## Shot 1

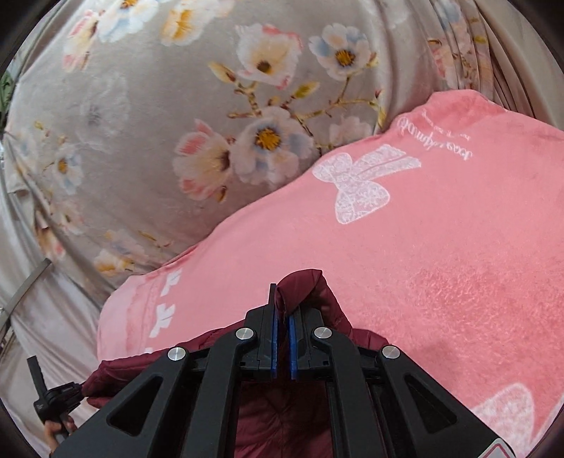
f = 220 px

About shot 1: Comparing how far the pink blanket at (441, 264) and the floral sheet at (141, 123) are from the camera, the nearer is the pink blanket.
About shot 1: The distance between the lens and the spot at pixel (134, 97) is 35.1 centimeters.
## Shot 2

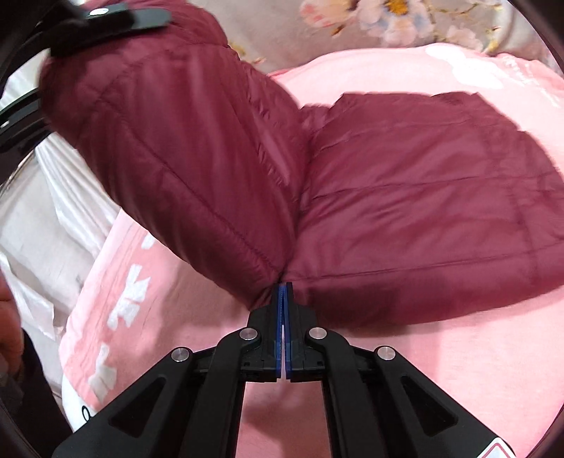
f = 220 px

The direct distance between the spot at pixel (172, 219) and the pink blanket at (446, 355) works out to 17.6 centimeters.
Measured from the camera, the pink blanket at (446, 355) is 9.4 centimeters away.
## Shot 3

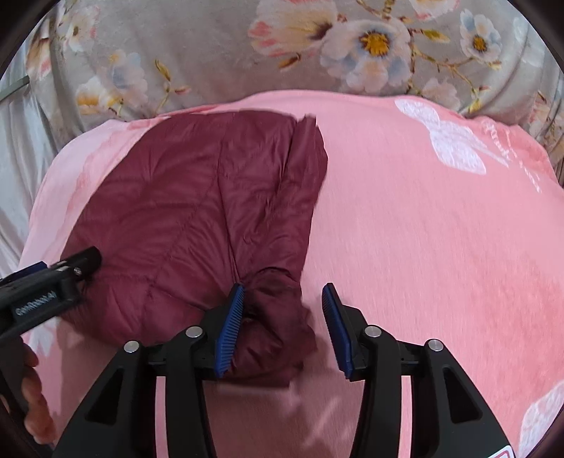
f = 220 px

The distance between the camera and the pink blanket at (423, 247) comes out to 16.0 centimeters.
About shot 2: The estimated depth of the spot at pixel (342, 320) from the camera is 12.2 centimeters.
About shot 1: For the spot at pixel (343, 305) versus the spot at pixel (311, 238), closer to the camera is the spot at pixel (343, 305).
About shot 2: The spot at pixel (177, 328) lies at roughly 20.8 centimeters from the camera.
